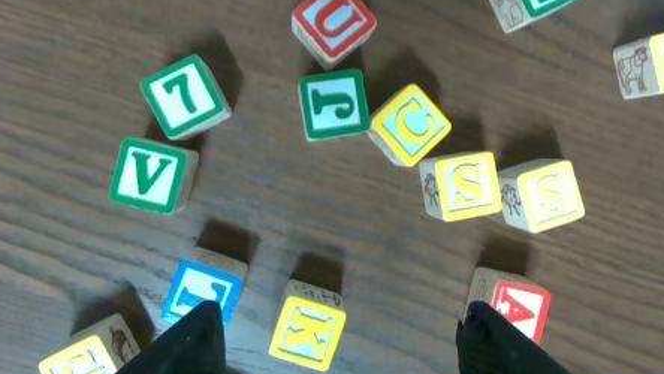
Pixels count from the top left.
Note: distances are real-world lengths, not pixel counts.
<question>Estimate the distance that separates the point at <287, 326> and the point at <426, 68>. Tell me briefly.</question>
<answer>Estimated: 15.2 cm.</answer>
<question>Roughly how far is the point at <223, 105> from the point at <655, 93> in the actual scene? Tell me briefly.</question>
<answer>22.0 cm</answer>
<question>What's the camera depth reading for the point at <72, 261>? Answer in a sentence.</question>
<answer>It's 25.3 cm away.</answer>
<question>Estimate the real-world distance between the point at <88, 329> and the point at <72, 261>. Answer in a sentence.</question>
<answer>That's roughly 3.7 cm.</answer>
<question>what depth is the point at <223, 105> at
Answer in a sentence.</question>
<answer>The point at <223, 105> sits about 22.4 cm away.</answer>
